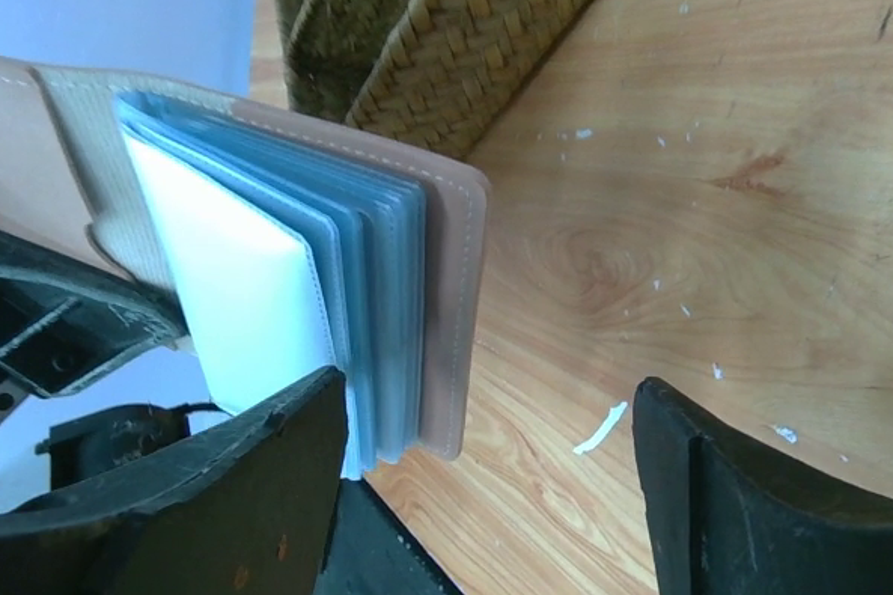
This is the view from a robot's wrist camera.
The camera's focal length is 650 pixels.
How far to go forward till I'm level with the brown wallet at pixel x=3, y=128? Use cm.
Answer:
About 4.5 cm.
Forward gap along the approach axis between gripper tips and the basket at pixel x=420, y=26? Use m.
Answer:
About 0.130 m along the axis.
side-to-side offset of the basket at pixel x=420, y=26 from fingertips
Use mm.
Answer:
That's 26 mm to the left.
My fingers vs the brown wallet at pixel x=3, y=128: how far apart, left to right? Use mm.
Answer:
113 mm to the left, approximately.
